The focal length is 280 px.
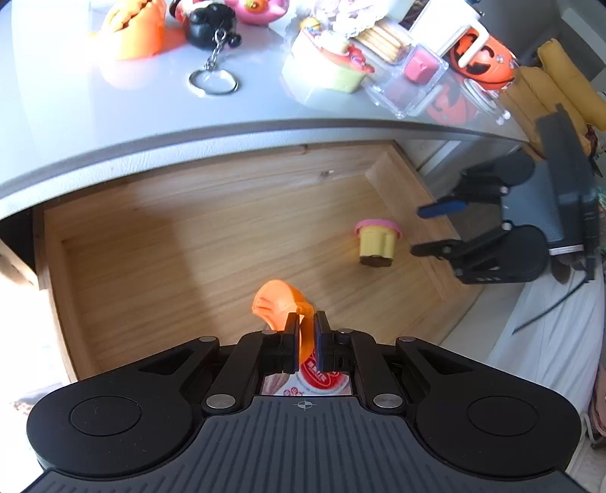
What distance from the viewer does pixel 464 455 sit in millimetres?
39

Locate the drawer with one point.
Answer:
(211,235)

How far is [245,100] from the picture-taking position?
12.5cm

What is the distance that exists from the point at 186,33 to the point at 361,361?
197mm

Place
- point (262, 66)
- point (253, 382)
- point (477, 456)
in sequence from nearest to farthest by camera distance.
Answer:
point (477, 456) < point (253, 382) < point (262, 66)

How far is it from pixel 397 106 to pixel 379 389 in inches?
8.16

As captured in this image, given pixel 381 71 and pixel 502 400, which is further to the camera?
pixel 381 71

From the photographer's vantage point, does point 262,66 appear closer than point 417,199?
Yes

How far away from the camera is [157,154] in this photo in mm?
106

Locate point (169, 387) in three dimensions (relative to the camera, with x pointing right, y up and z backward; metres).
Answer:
(-0.035, -0.036, -0.061)

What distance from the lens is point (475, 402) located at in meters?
0.054

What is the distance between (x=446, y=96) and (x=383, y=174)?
0.473 ft

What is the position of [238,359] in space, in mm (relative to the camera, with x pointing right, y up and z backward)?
(-20, -32, -78)

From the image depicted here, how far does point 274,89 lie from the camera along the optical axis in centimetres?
13.8

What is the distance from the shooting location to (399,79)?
0.233 metres

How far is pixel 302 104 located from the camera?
0.142 metres

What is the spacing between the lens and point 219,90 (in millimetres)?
121
